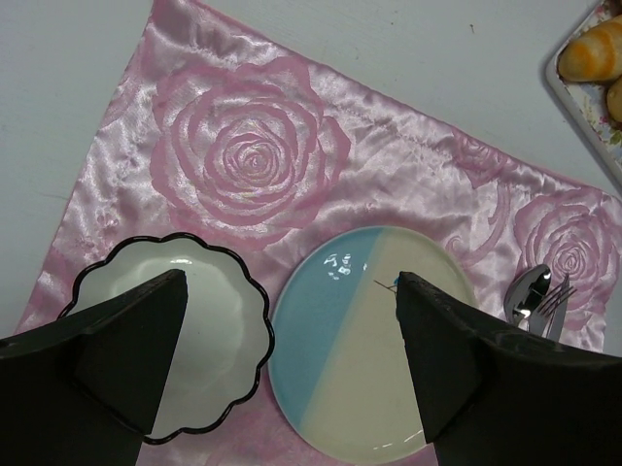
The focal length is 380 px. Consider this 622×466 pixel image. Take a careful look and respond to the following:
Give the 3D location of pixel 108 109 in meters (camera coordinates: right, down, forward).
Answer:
(-0.148, -0.097, 0.288)

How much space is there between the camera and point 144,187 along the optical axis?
0.955 ft

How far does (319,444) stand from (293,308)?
11.8cm

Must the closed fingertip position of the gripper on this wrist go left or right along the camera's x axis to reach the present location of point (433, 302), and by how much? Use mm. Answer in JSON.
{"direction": "right", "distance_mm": 43}

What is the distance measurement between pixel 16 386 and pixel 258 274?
0.831ft

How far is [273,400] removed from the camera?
12.40 inches

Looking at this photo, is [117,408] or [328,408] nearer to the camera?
[117,408]

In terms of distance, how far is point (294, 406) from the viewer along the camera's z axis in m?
0.315

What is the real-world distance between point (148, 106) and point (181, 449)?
0.875 feet

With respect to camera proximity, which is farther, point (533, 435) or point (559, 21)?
point (559, 21)

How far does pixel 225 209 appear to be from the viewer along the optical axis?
1.015 feet

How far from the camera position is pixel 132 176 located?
0.949ft

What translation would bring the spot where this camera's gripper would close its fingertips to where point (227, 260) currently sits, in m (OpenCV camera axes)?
(-0.049, 0.000, 0.125)

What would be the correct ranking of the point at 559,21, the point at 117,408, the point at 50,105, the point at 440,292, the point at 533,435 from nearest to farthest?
the point at 533,435 < the point at 117,408 < the point at 440,292 < the point at 50,105 < the point at 559,21

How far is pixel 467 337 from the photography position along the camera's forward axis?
87mm

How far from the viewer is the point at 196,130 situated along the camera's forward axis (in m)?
0.304

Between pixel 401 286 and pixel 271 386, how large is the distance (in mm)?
203

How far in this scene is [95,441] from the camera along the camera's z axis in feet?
0.278

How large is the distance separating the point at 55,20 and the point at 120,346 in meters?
0.300

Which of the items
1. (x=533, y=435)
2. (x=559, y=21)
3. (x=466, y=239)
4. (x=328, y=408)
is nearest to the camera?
(x=533, y=435)

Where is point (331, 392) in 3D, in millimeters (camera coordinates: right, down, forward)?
(24, 134, 326)

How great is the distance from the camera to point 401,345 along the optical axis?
34.7cm

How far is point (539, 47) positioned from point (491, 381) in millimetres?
474

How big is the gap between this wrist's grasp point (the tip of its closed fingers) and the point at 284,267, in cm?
17.1

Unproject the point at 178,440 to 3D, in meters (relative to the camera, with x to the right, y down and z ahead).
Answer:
(-0.096, 0.157, 0.291)

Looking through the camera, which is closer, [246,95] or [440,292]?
[440,292]

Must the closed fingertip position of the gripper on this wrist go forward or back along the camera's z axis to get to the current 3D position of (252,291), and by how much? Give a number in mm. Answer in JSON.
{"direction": "forward", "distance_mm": 131}
